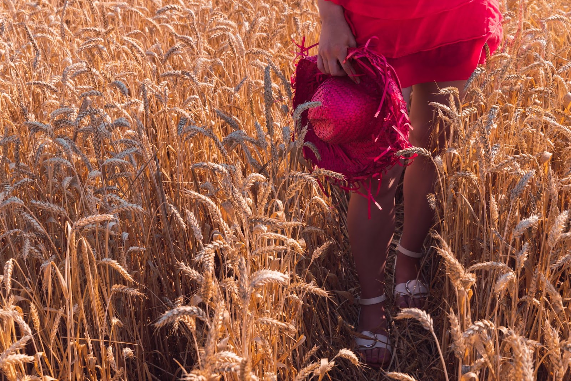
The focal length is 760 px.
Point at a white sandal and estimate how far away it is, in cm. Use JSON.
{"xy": [373, 336], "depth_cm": 187.2}
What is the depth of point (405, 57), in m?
1.725
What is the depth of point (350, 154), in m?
1.720
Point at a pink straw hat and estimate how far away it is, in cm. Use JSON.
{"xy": [352, 116], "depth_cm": 164.7}
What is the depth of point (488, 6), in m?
1.730
